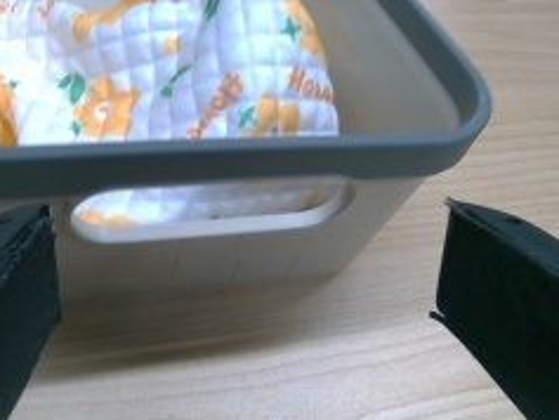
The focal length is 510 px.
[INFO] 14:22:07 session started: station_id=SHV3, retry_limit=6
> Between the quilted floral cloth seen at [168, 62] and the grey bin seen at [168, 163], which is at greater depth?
The quilted floral cloth
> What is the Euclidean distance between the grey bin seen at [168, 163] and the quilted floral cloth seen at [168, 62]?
About 8.2 cm
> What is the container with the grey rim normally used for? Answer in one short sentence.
It is used for storing and carrying things.
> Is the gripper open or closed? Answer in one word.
Open
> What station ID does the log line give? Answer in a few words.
SHV3
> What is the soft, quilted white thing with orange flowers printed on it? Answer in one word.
Cloth
